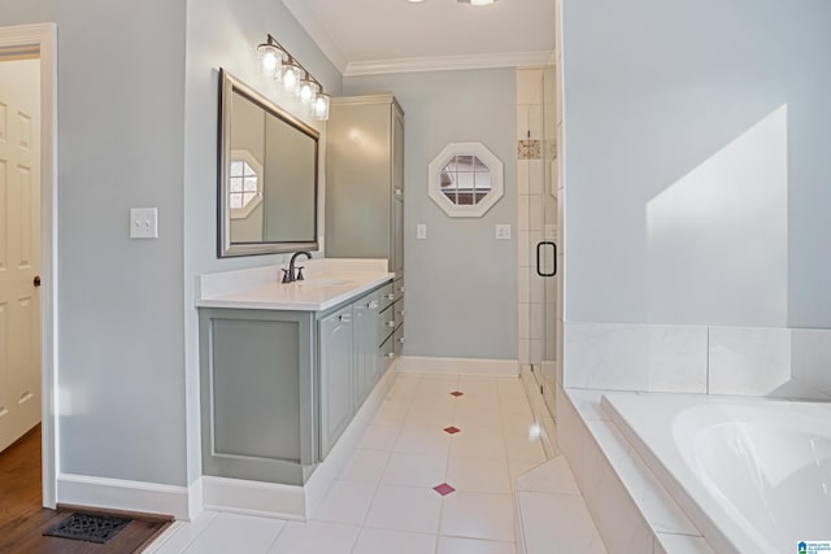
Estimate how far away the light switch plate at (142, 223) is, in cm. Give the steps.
Endpoints: (143, 207), (143, 239)
Physical size ≈ 12.2 cm
Size in the image = 239 - 207 = 32 px
Focal length ≈ 430 px
Distance from the camera = focal length * physical size / size in the image = 430 * 12.2 / 32 = 163.9 cm
